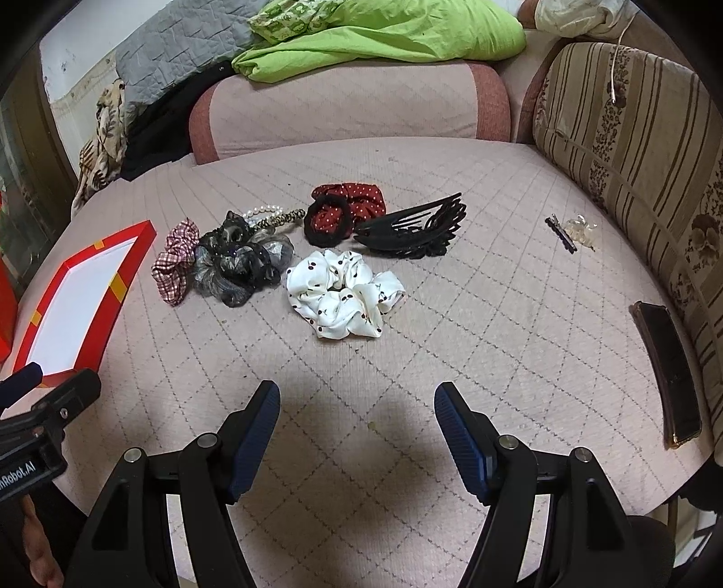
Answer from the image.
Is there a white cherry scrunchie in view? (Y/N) Y
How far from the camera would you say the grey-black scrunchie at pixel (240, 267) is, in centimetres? 21.5
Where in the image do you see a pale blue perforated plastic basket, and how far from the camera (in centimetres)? not in view
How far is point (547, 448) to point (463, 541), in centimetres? 7.9
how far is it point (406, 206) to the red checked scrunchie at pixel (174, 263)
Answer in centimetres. 25.6
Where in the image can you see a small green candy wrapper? small green candy wrapper not visible
